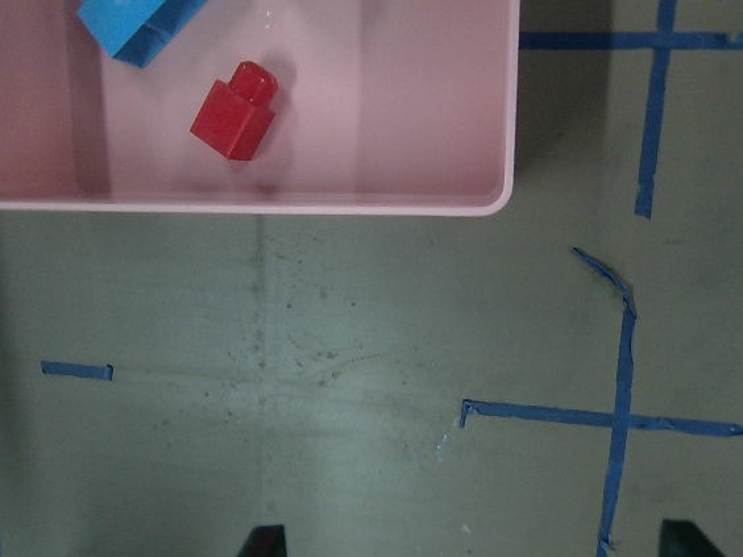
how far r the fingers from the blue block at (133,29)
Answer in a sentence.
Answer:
The blue block at (133,29) lies roughly 367 mm from the fingertips.
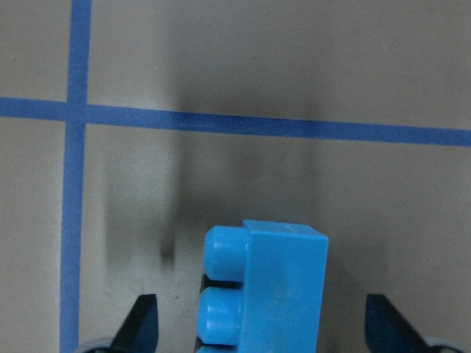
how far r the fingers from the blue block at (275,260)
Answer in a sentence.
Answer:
The blue block at (275,260) lies roughly 20 mm from the fingertips.
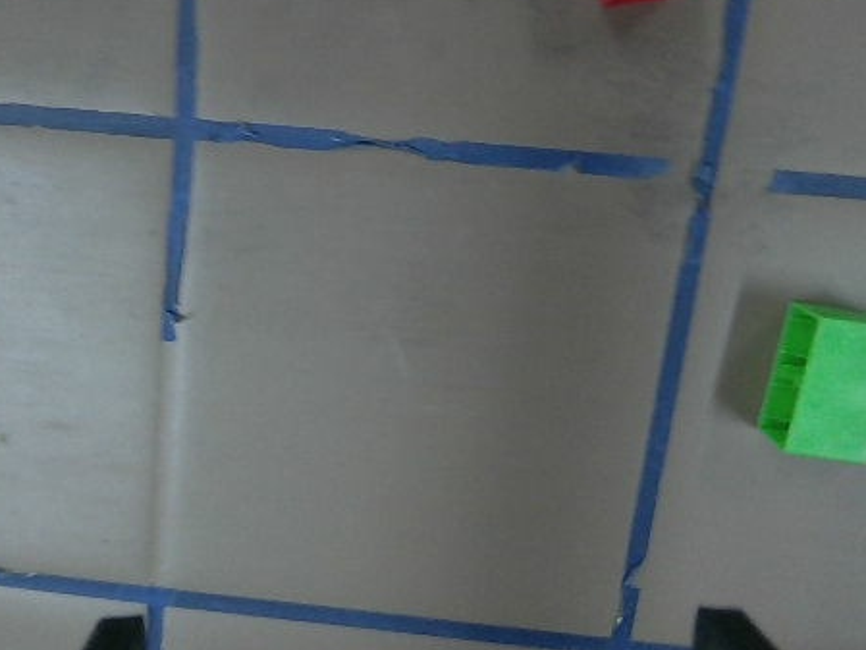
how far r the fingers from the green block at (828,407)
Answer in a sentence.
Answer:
The green block at (828,407) lies roughly 303 mm from the fingertips.
